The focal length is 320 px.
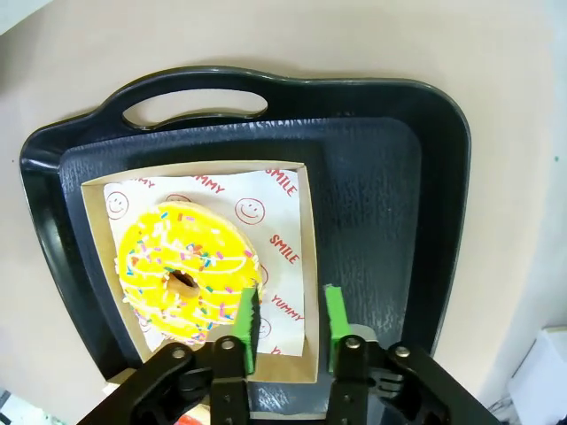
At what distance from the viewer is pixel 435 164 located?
0.523ft

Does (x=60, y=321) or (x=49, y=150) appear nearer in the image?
(x=49, y=150)

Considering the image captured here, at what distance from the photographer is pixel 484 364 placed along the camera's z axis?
0.229 metres

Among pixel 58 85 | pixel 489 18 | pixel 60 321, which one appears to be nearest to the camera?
pixel 489 18

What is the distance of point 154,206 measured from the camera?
0.539ft

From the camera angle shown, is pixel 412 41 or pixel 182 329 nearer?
pixel 412 41

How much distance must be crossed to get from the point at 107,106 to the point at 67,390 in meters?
0.443

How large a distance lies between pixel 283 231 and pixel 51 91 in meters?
0.197

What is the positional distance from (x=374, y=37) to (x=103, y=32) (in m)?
0.167

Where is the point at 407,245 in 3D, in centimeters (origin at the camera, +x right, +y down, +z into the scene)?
(7.6, 1.6, 18.9)

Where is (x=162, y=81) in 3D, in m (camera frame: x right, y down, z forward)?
(-0.057, -0.064, 0.134)

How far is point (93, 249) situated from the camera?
0.722ft

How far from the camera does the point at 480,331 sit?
0.214 metres

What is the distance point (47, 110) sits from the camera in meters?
0.185

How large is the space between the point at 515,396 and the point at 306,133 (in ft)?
6.666

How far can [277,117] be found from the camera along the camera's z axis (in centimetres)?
16.5

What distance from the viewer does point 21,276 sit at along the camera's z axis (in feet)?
0.860

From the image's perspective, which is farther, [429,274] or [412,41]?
[429,274]

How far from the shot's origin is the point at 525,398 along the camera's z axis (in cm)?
119.2

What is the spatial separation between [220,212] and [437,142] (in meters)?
0.123

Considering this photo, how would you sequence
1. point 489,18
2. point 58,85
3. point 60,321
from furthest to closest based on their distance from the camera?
point 60,321
point 58,85
point 489,18

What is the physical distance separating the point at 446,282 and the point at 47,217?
27.8 cm

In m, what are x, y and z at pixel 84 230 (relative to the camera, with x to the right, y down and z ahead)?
(-0.154, 0.009, 0.215)
